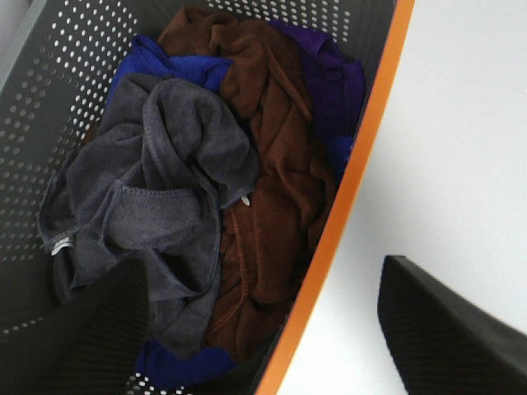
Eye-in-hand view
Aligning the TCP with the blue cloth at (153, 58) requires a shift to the left.
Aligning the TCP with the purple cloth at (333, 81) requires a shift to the right.
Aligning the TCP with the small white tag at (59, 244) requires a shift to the left.
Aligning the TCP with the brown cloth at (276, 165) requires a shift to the right.
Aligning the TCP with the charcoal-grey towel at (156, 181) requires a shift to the left.
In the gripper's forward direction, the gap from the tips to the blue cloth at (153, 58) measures 29 centimetres.
